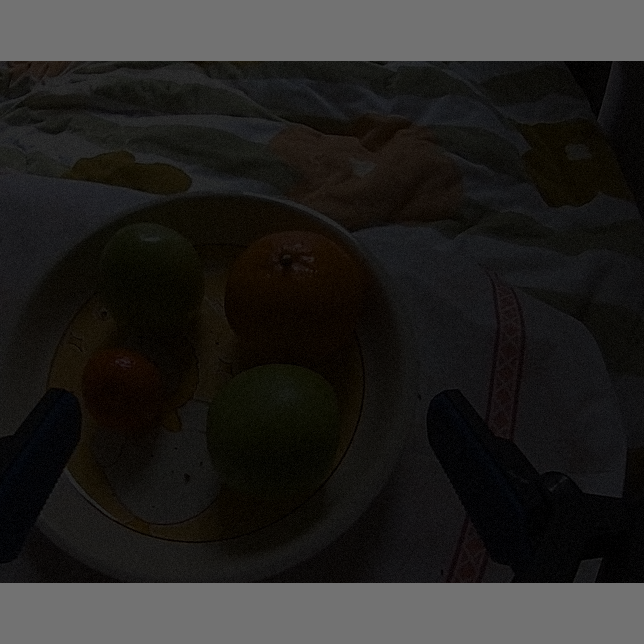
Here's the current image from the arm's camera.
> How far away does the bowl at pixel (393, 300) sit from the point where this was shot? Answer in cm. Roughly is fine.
about 18 centimetres
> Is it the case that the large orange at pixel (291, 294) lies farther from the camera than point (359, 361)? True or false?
false
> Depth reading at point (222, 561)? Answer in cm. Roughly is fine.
about 13 centimetres
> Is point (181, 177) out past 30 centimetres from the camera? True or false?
true
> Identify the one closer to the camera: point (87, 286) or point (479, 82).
point (87, 286)
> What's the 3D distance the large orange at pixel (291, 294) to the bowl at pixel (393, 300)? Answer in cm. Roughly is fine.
about 5 centimetres
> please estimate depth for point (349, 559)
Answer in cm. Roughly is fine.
about 16 centimetres
